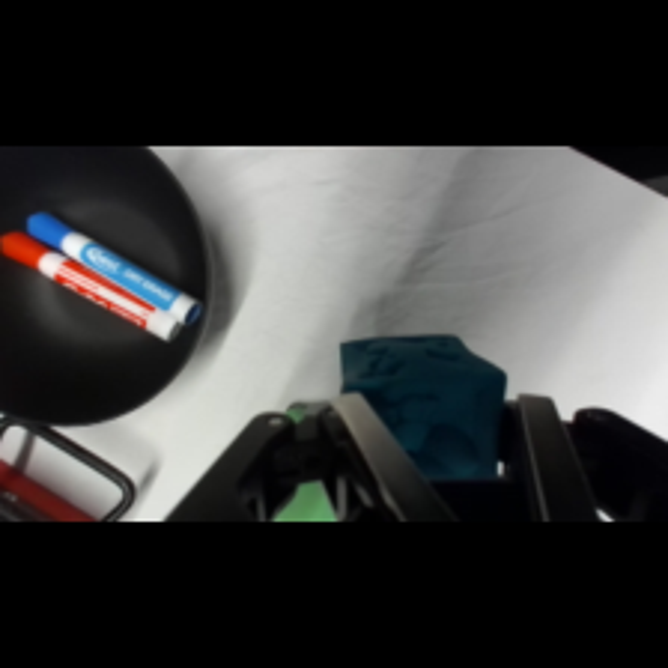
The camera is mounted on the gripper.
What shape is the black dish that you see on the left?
The black dish is round.

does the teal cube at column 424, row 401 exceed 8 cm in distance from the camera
Yes

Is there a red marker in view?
Yes, a red marker is in view.

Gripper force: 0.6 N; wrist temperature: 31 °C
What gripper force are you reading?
My gripper force reading is 0.6 N.

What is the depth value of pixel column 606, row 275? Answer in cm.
About 25.7 cm

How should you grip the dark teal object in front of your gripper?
Gently, with even pressure from both sides.

